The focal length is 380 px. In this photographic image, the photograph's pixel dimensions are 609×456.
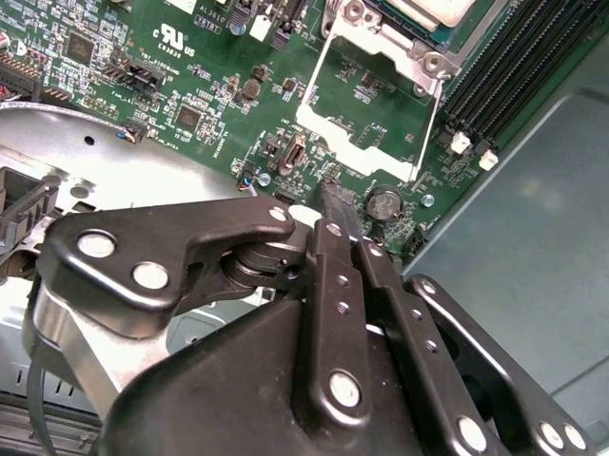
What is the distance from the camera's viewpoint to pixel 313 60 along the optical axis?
0.187 metres

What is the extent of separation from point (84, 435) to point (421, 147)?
24.9 centimetres

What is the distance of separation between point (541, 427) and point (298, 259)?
7.1 cm

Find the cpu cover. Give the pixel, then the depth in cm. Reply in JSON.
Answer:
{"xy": [354, 156], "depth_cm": 15.8}

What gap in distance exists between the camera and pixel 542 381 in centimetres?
14.4

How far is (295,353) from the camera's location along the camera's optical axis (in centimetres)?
7.4

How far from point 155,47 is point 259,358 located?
6.75 inches

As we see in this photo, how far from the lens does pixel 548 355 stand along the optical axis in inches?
5.77

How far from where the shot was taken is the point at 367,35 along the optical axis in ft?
0.576

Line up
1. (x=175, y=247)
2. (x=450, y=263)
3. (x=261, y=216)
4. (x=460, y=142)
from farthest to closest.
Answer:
(x=450, y=263) → (x=460, y=142) → (x=261, y=216) → (x=175, y=247)

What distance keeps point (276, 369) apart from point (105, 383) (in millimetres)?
29

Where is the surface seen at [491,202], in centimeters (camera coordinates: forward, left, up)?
(21.0, -10.5, 1.3)

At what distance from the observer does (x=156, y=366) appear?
0.060 metres

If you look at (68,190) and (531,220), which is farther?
(68,190)

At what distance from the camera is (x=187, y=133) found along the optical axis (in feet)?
0.678

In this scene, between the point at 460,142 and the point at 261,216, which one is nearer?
the point at 261,216

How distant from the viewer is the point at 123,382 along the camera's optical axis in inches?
2.42

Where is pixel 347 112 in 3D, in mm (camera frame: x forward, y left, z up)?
(202, -24, 61)
